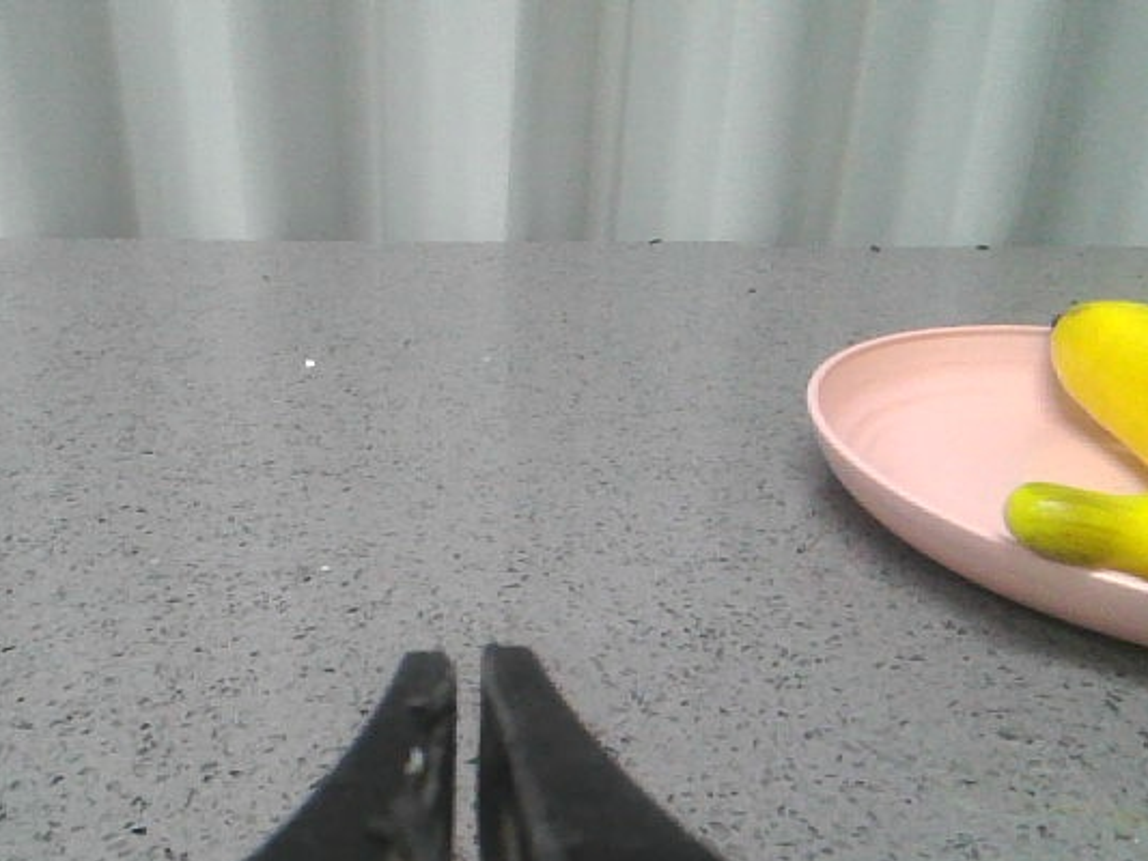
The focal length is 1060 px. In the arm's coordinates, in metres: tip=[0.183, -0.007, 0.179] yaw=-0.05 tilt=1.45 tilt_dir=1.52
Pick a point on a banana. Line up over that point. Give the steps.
Banana: at (1101, 339)
Where the gripper would land: below the picture
Offset right in the picture: about 0.217 m
Offset up in the picture: about 0.247 m
Picture right, in the arm's axes = (cos(yaw), sin(yaw)) = (cos(-0.05), sin(-0.05)) = (0.999, -0.050)
Picture up, in the arm's axes = (-sin(yaw), cos(yaw)) = (0.050, 0.999)
Move = offset right * picture right + offset up * picture up = 0.217 * (0.999, -0.050) + 0.247 * (0.050, 0.999) = (0.229, 0.236) m
Target = tip + move = (0.183, -0.007) + (0.229, 0.236) = (0.412, 0.229) m
Distance to move = sqrt(0.229^2 + 0.236^2) = 0.329 m
Lined up before the move (within 0.02 m)? 0.329 >= 0.02, so no
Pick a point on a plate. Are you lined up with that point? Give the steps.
Plate: at (933, 420)
Where the gripper would land: below the picture
Offset right in the picture: about 0.171 m
Offset up in the picture: about 0.249 m
Picture right, in the arm's axes = (cos(yaw), sin(yaw)) = (cos(-0.05), sin(-0.05)) = (0.999, -0.050)
Picture up, in the arm's axes = (-sin(yaw), cos(yaw)) = (0.050, 0.999)
Move = offset right * picture right + offset up * picture up = 0.171 * (0.999, -0.050) + 0.249 * (0.050, 0.999) = (0.183, 0.240) m
Target = tip + move = (0.183, -0.007) + (0.183, 0.240) = (0.366, 0.233) m
Distance to move = sqrt(0.183^2 + 0.240^2) = 0.302 m
Lined up (within 0.02 m)? 0.302 >= 0.02, so no
